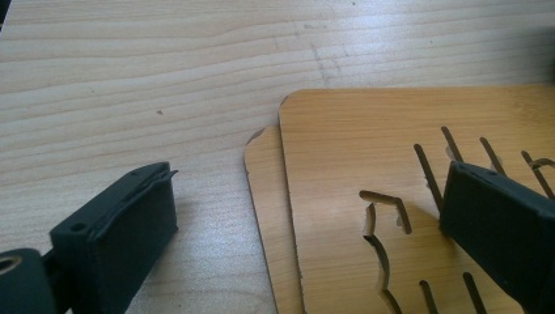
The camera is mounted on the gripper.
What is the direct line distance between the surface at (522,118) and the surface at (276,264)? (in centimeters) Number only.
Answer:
12.5
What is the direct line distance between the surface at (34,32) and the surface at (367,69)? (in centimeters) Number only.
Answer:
16.2
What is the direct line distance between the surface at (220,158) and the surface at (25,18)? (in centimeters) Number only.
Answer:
12.4
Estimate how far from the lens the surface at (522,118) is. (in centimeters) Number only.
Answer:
12.5
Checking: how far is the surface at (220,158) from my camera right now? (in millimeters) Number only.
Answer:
112
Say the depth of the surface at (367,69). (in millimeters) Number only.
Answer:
142
